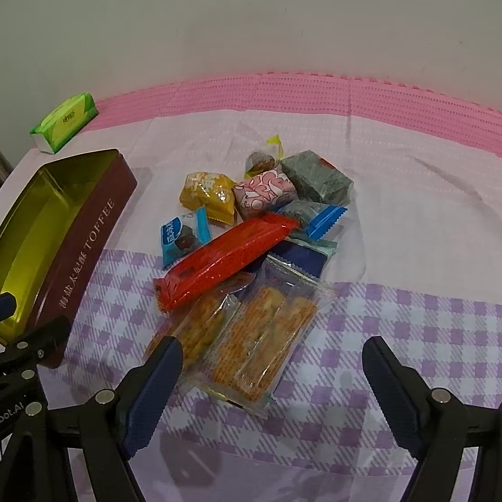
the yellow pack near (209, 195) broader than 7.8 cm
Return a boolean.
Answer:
false
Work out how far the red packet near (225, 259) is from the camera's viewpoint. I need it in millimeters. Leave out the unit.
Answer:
186
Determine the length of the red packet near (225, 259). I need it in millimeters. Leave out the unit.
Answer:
114
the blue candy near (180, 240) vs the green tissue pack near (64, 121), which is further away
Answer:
green tissue pack
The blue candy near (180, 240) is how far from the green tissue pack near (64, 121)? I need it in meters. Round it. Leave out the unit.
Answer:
0.45
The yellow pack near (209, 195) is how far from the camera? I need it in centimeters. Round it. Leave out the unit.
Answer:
23
